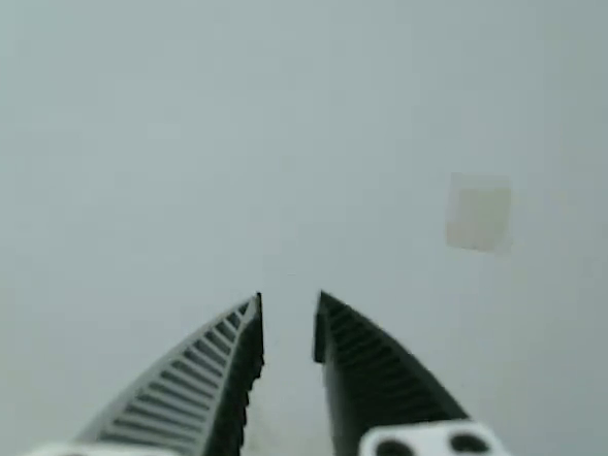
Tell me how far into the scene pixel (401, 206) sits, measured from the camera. About 0.412 m.
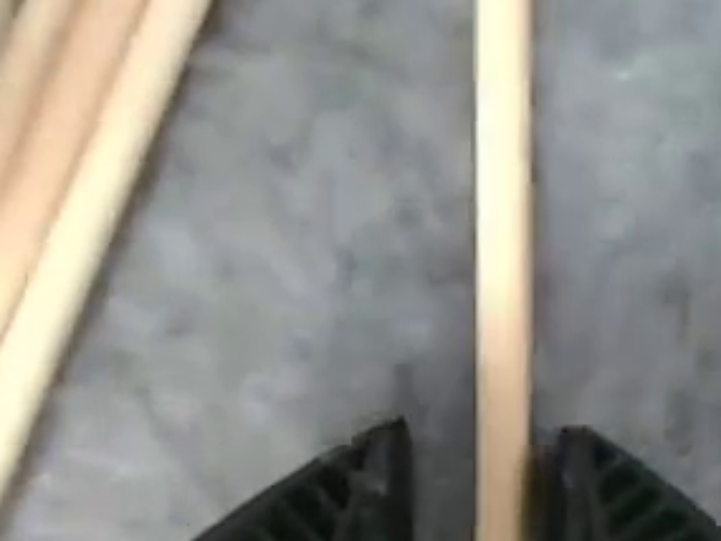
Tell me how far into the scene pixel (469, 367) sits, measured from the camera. About 0.123 m.
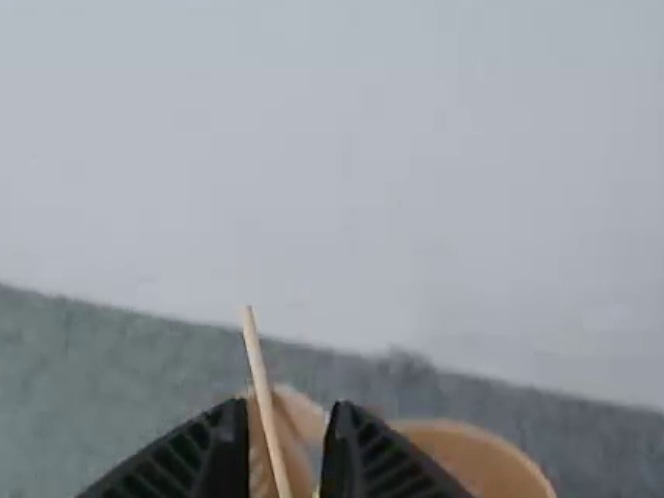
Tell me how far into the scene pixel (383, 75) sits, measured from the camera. About 0.407 m.
